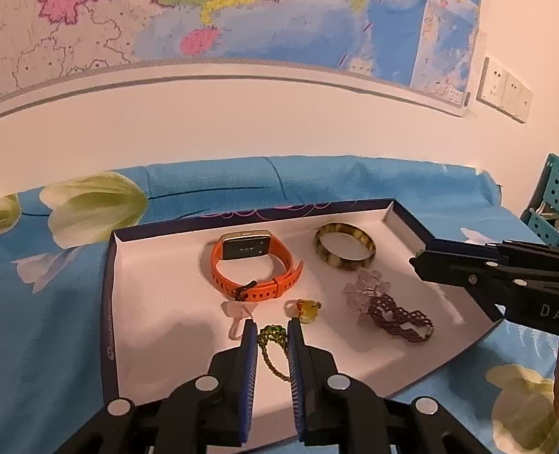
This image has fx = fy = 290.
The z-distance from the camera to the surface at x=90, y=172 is 0.259 m.
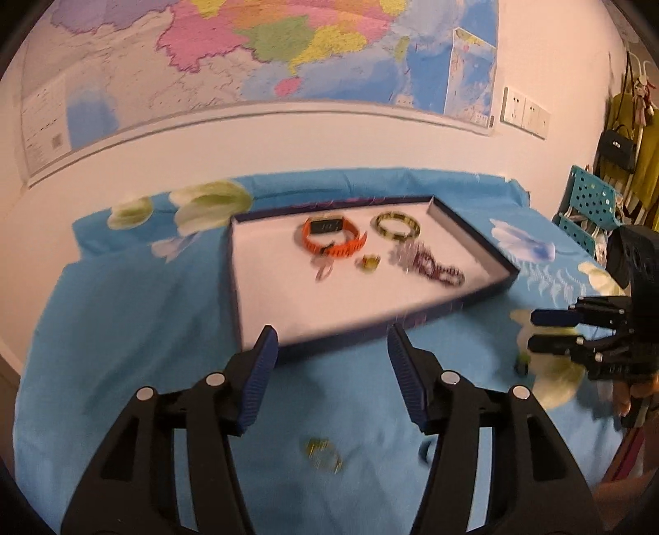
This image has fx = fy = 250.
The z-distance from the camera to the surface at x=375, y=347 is 0.195 m.
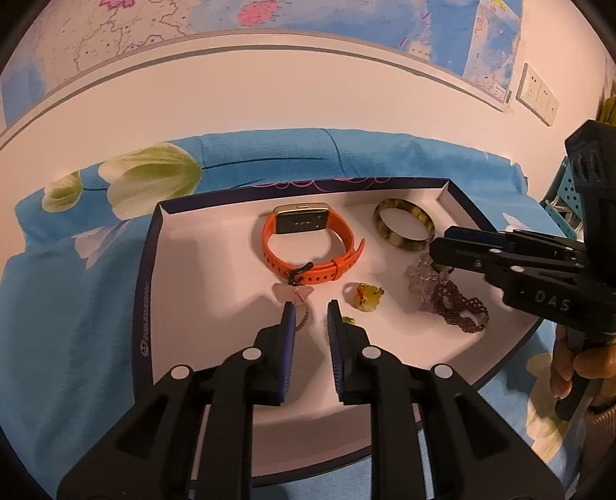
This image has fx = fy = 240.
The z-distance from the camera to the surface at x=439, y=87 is 0.227 m.
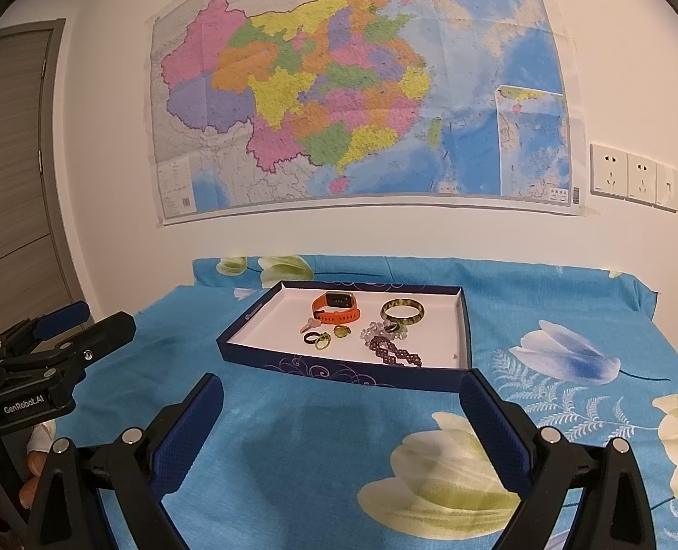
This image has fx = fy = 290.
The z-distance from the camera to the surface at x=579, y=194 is 0.355 m.
